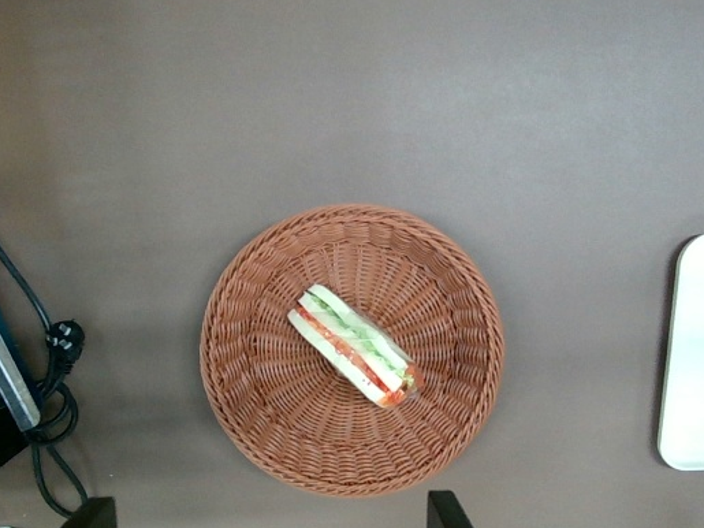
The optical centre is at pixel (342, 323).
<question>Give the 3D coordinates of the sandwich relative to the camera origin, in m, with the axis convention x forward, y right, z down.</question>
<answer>(0.465, 0.009, 0.020)</answer>
